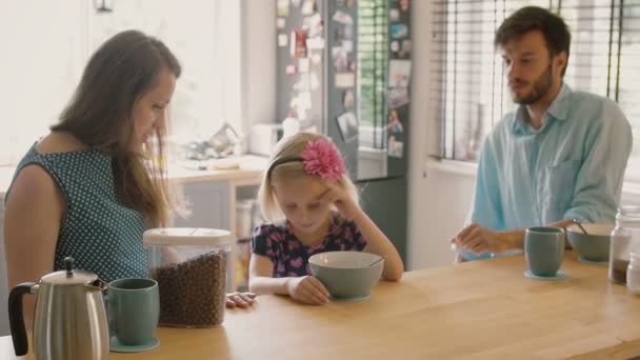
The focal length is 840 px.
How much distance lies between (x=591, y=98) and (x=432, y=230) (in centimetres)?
183

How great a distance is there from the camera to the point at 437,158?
433 cm

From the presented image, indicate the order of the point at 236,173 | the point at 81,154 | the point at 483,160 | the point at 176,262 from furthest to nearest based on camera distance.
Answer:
the point at 236,173, the point at 483,160, the point at 81,154, the point at 176,262

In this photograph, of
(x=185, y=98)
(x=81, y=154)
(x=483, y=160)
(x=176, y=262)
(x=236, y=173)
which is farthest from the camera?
(x=185, y=98)

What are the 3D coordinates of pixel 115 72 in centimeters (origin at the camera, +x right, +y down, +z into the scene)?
(-49, -26, 201)

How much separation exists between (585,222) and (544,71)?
1.82 feet

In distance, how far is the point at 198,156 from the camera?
423 centimetres

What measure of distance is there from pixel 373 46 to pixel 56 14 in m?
1.58

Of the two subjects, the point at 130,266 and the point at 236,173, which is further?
the point at 236,173

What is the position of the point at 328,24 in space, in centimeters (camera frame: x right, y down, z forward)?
(4, -77, 418)

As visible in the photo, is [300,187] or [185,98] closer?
[300,187]

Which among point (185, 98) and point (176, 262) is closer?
point (176, 262)

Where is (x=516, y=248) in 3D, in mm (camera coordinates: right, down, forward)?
(545, 191, 2330)

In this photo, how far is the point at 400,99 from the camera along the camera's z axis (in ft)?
14.3

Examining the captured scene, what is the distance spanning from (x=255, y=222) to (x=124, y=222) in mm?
2042

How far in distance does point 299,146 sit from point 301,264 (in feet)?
1.10

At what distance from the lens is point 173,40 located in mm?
4477

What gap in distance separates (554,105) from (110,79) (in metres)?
1.42

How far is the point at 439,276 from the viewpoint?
2.07m

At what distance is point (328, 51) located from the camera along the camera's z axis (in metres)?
4.18

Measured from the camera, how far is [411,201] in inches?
177

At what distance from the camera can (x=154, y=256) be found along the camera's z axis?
1.64 m

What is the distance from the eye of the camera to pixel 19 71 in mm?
4004
